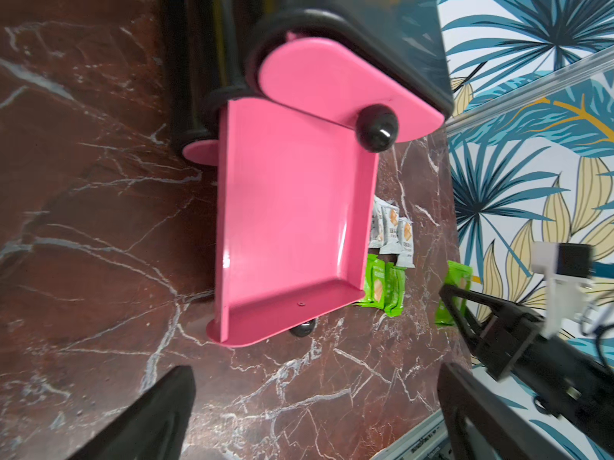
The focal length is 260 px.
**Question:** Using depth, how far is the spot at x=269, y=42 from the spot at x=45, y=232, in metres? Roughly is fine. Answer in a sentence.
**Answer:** The distance of the spot at x=269, y=42 from the spot at x=45, y=232 is about 0.18 metres.

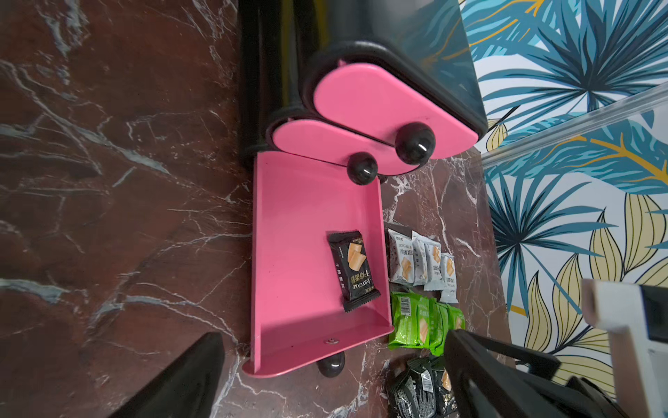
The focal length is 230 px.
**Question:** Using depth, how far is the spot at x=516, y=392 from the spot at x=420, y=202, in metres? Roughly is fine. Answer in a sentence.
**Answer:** The distance of the spot at x=516, y=392 from the spot at x=420, y=202 is about 0.43 metres.

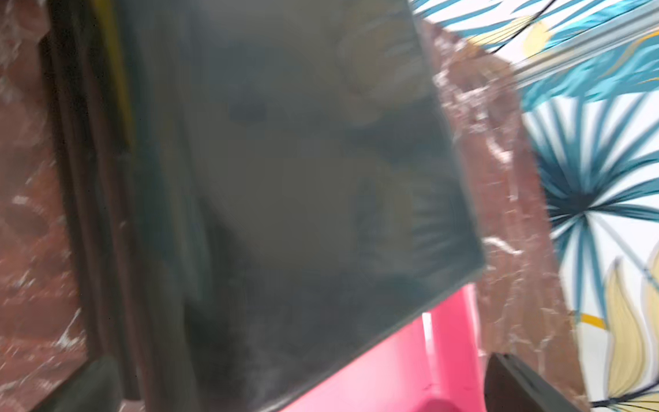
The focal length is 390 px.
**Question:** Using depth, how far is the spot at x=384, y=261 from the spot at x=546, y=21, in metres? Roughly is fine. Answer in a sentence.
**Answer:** The distance of the spot at x=384, y=261 from the spot at x=546, y=21 is about 0.68 metres.

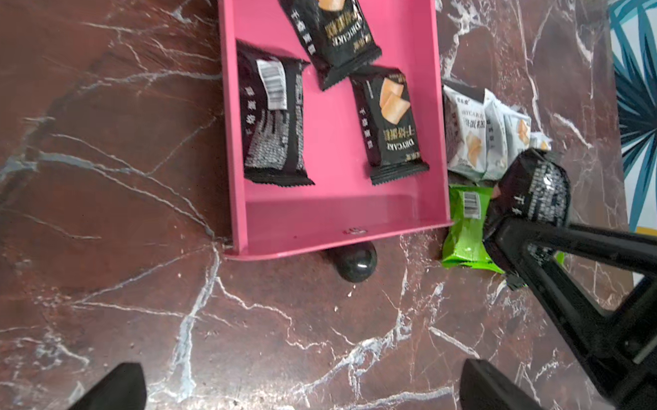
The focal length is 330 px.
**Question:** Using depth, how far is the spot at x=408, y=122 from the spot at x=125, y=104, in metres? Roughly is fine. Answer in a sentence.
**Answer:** The distance of the spot at x=408, y=122 from the spot at x=125, y=104 is about 0.19 metres.

